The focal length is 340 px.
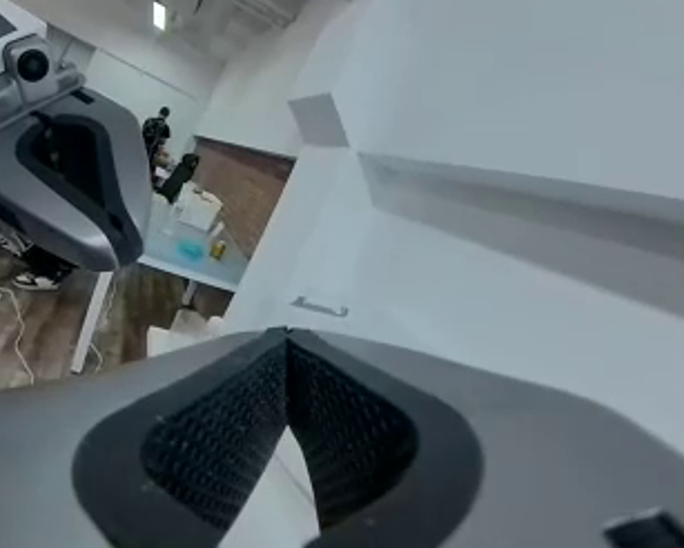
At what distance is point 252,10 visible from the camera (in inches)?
98.75

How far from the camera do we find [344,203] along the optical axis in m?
1.154

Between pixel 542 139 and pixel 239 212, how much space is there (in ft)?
7.182

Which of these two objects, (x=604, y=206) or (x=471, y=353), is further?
(x=471, y=353)

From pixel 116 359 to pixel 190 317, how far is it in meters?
1.316

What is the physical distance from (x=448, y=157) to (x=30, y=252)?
241.8 cm

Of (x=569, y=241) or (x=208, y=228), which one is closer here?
(x=569, y=241)

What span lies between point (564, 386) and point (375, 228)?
747mm

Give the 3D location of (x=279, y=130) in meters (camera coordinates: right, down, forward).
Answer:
(-0.376, -0.876, 1.920)

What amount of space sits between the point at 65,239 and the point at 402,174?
112.4cm

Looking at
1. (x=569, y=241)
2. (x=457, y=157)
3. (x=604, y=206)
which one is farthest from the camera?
(x=457, y=157)

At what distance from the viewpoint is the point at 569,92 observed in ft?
1.831

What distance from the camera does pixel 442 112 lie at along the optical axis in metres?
0.832

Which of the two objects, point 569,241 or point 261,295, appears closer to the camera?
point 569,241

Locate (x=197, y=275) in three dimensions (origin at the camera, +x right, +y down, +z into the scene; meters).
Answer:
(-0.652, 0.026, 1.472)

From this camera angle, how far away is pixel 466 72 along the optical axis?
782 millimetres

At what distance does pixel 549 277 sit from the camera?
69.8 centimetres

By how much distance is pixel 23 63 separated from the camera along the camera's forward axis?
4.50 inches

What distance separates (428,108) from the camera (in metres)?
0.874

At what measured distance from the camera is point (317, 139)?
1.268m

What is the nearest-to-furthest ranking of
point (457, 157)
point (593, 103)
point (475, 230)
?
point (593, 103) < point (457, 157) < point (475, 230)

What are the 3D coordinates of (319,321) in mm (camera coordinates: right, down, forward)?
(-59, 132, 950)

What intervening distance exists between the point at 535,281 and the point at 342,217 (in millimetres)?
655
